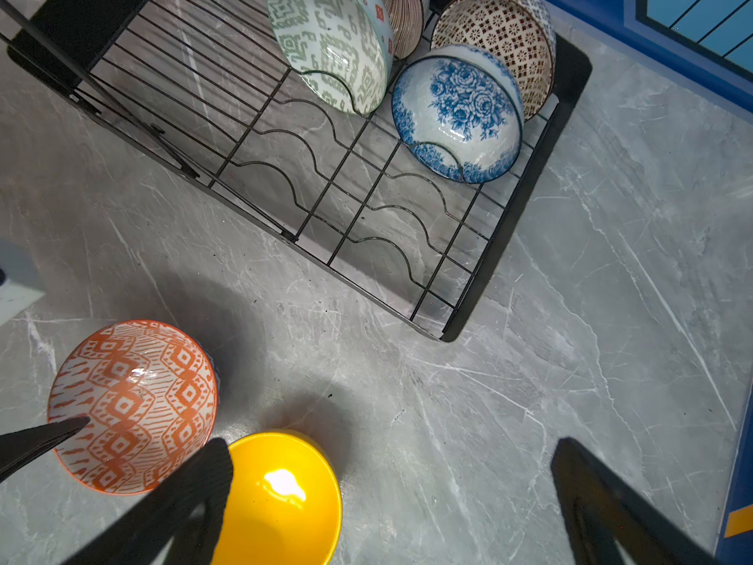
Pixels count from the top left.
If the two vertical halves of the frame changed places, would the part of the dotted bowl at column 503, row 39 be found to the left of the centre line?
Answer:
yes
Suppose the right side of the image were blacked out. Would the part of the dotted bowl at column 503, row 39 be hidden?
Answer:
yes
